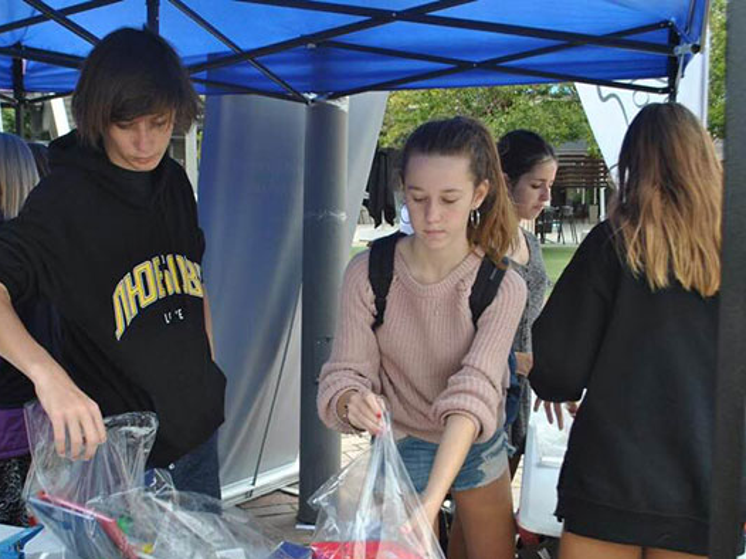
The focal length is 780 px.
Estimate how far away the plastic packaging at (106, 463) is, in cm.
119.0
